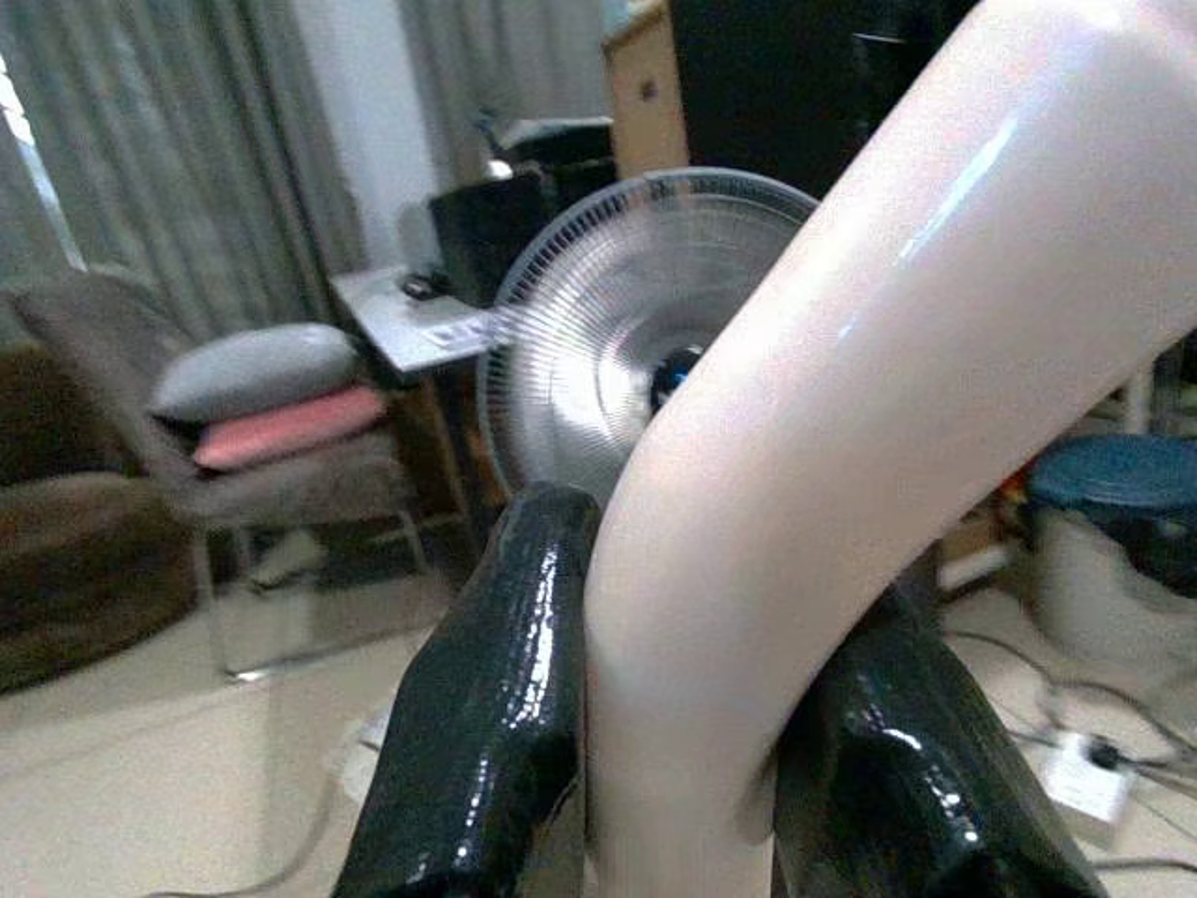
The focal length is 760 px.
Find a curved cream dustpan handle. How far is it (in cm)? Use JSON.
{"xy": [879, 440], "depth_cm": 5.7}
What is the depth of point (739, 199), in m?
0.747
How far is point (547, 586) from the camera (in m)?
0.063
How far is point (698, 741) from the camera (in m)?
0.065
